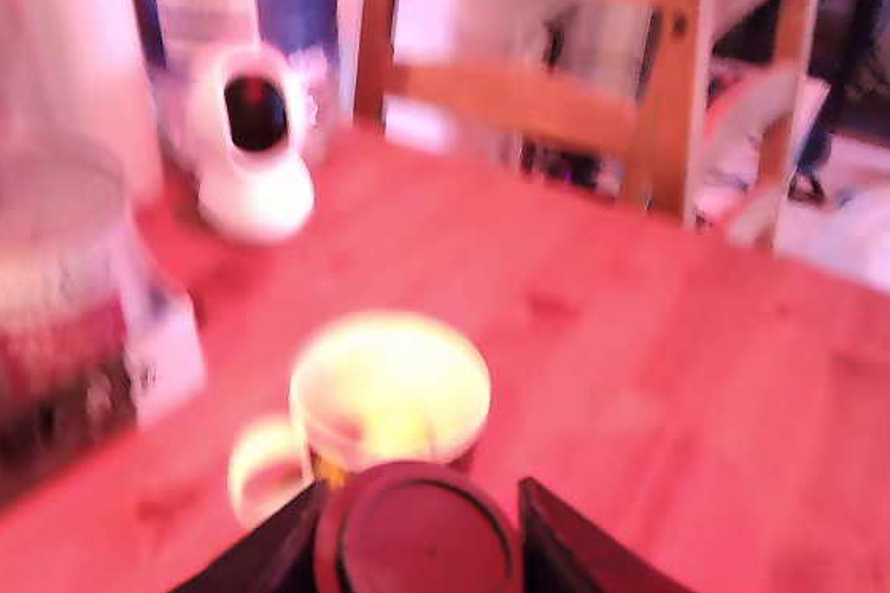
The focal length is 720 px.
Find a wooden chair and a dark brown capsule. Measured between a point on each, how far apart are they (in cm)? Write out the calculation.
Wooden chair: pixel (661, 115), depth ~ 56.5 cm
Dark brown capsule: pixel (418, 566), depth ~ 10.3 cm
Gap across the image ~ 29.6 cm
Depth gap = 56.5 - 10.3 = 46.2 cm
Straight-line distance = sqrt(gap across the image**2 + depth gap**2) = sqrt(29.6**2 + 46.2**2) = 54.9 cm
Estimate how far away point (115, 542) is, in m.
0.324
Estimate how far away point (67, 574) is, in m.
0.312
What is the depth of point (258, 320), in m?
0.449
